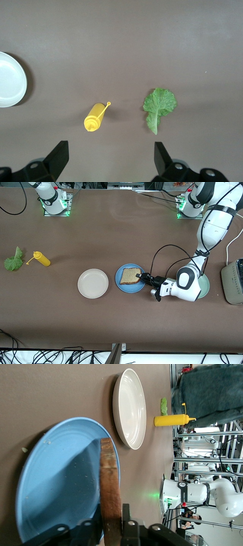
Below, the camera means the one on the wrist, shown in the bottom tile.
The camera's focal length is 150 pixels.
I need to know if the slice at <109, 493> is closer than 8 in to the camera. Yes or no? Yes.
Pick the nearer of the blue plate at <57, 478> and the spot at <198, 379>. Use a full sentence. Between the blue plate at <57, 478> and the spot at <198, 379>, the one that comes first in depth is the blue plate at <57, 478>.
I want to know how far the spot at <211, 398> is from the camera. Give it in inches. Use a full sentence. The camera sees the spot at <211, 398> at a depth of 50.8 in.
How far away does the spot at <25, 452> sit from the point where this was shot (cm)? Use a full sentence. The camera is separated from the spot at <25, 452> by 15.9 cm.
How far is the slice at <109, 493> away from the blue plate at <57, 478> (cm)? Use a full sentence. The actual distance between the slice at <109, 493> and the blue plate at <57, 478> is close to 9.2 cm.
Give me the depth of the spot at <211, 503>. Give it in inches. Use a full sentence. The camera sees the spot at <211, 503> at a depth of 34.7 in.
